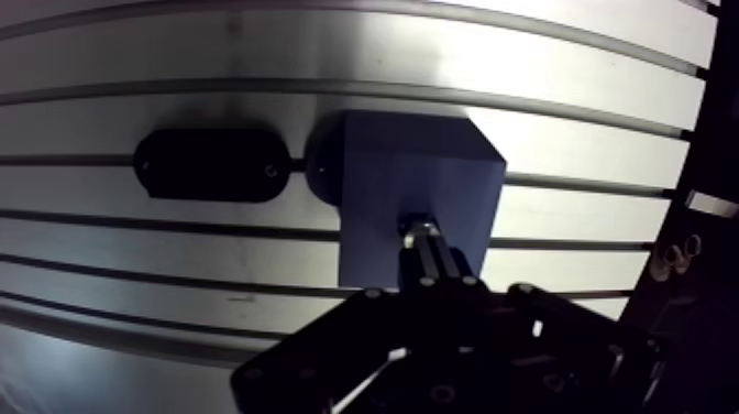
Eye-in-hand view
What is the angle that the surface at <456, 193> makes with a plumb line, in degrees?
85

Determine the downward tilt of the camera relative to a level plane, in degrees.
61

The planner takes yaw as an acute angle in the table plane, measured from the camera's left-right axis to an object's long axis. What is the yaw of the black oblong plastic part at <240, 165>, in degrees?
4

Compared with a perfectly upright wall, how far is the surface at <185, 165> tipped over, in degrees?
80

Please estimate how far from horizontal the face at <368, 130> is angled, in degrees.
89

